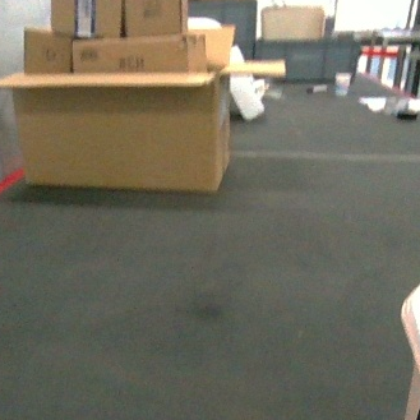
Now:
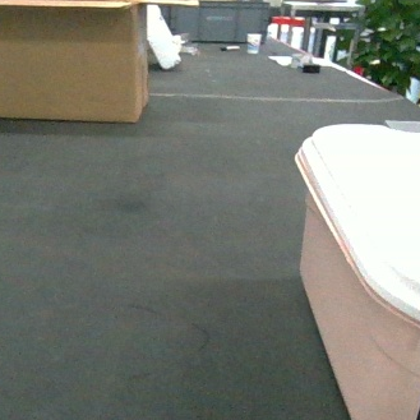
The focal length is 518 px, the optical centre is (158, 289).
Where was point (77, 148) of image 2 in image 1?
[153, 228]
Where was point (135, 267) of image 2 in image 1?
[208, 404]
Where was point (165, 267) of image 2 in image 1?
[241, 406]
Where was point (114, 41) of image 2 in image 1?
[194, 113]
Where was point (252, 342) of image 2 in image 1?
out of view
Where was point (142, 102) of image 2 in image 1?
[222, 169]
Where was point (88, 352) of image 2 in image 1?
out of view
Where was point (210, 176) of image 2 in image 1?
[294, 269]
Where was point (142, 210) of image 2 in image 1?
[218, 317]
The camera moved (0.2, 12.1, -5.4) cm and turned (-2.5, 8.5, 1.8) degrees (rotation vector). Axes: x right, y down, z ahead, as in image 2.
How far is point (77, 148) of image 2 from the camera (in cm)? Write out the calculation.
Same point in image 1: (153, 228)
Lens distortion: small
Without the rotation = (153, 228) rotated by (2.5, -8.5, -1.8) degrees = (73, 205)
Parallax in y = 205 - 148 = 57 px
Pixels from centre = 205 - 289 = -84 px
Depth = (focal length * move down - pixels from centre * move ahead) / parallax = (518 * 12.1 - (-84) * (-5.4)) / 57 = (6267.8 - 453.6) / 57 = 5814.2 / 57 = 102.0 cm
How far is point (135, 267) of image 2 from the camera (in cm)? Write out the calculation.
Same point in image 1: (208, 404)
Lens distortion: small
Without the rotation = (208, 404) rotated by (2.5, -8.5, -1.8) degrees = (134, 380)
Parallax in y = 380 - 267 = 113 px
Pixels from centre = 380 - 289 = 91 px
Depth = (focal length * move down - pixels from centre * move ahead) / parallax = (518 * 12.1 - 91 * (-5.4)) / 113 = (6267.8 - (-491.4)) / 113 = 6759.2 / 113 = 59.8 cm
